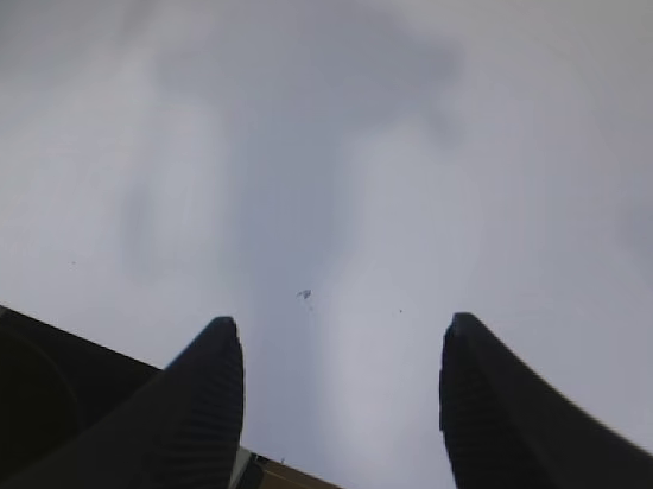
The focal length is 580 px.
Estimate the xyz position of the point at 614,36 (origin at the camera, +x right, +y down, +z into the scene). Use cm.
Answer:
(16.5, -11.9, 32.4)

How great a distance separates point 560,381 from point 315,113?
213mm

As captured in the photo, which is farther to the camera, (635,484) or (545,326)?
(545,326)

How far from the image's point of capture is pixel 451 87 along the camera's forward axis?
0.330 metres

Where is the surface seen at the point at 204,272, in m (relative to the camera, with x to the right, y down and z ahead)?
(-0.071, 0.016, 0.345)

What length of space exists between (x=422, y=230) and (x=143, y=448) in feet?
0.910

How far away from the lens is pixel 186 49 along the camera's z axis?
0.332 meters

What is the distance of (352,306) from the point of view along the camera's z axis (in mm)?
345

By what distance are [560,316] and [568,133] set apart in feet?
0.350

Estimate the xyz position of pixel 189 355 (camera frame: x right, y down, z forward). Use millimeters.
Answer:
(-23, 18, 100)

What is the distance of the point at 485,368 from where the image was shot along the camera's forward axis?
3.67 inches

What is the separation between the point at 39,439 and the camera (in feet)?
1.558

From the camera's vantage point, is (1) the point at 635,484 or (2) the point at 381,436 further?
(2) the point at 381,436

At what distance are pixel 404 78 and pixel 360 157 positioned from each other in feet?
0.170

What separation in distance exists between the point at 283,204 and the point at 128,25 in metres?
0.134

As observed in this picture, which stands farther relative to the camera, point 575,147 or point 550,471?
point 575,147

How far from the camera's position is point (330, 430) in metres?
0.353

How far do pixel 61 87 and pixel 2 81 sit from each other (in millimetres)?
33

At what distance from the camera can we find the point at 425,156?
0.334m

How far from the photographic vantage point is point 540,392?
8.7 cm

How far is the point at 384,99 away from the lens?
0.332m
